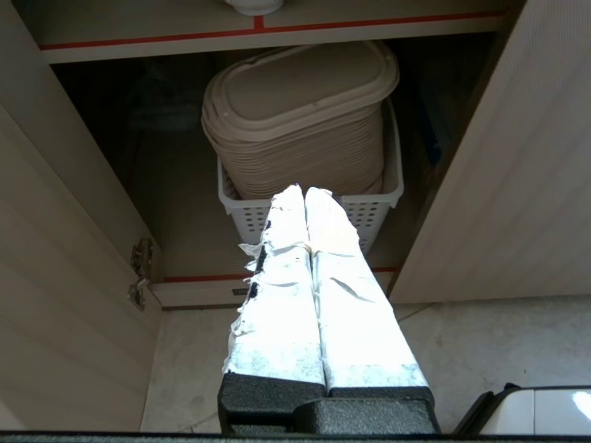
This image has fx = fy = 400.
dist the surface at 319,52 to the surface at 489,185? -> 25.3 centimeters
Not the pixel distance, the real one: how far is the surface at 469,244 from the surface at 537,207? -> 9.4 centimeters
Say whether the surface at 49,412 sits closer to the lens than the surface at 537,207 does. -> Yes
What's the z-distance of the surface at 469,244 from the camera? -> 54.0 centimeters
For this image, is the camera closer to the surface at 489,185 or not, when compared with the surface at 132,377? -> Yes
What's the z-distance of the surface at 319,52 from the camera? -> 50.0 centimeters
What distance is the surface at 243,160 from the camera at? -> 50.8 centimeters
